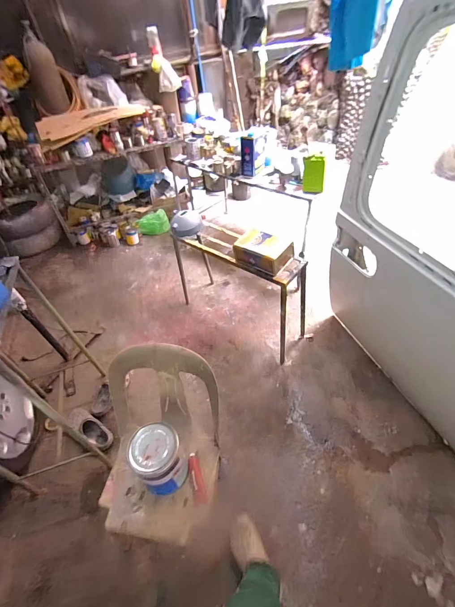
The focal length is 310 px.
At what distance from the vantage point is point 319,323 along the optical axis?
1.902 metres

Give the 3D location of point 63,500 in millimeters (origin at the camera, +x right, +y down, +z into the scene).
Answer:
(-730, 878, 1362)

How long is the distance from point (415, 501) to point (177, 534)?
0.984 meters

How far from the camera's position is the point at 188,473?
3.453 ft

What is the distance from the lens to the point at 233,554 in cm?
111.0

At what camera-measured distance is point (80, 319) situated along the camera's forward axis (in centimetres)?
208.3

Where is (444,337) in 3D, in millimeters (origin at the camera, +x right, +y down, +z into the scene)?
(1079, 170, 1519)

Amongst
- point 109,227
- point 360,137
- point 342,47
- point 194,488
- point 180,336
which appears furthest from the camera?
point 109,227

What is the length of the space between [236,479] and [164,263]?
64.71 inches

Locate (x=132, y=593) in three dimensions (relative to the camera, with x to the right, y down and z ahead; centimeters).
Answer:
(-35.5, 108.6, 114.4)

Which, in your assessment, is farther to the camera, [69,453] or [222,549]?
[69,453]

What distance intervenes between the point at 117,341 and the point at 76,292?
0.694 meters

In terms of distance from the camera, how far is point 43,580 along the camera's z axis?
120.4 cm

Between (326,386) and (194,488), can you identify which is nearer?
(194,488)

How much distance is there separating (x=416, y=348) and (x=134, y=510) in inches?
61.61

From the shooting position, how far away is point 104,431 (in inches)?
58.64

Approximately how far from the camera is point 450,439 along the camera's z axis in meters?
1.685

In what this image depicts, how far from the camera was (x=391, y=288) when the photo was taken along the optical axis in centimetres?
165.4

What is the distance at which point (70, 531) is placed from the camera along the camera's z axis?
1287 mm

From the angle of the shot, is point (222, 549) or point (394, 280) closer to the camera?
point (222, 549)

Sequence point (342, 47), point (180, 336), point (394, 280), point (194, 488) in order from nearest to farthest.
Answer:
point (194, 488)
point (342, 47)
point (394, 280)
point (180, 336)

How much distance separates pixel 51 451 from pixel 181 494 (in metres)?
0.878

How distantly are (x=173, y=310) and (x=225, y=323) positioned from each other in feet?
1.270
